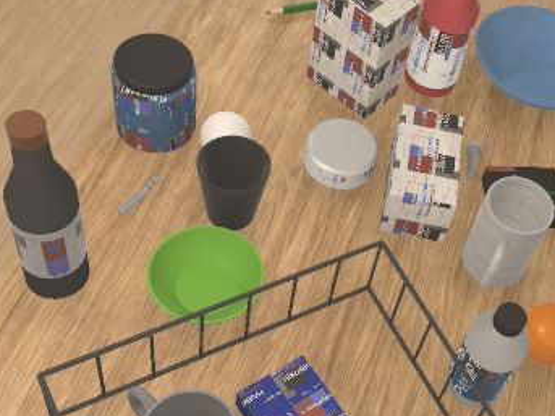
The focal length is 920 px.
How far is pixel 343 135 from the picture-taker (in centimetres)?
106.7

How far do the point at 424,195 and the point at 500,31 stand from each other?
0.356 m

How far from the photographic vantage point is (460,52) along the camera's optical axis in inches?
43.46

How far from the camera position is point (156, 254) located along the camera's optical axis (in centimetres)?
95.9

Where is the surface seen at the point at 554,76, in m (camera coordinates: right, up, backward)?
(0.371, 0.179, -1.199)

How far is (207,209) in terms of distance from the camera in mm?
1007

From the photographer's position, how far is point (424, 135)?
1.030 meters

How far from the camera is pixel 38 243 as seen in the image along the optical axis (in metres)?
0.879

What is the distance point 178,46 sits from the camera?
40.20 inches

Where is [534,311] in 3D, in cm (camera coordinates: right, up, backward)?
(26.6, -10.8, -92.7)

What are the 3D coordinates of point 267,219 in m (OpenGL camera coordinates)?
(-0.009, -0.012, -1.034)

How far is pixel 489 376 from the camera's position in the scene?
33.76 inches

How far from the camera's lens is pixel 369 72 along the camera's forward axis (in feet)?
3.506
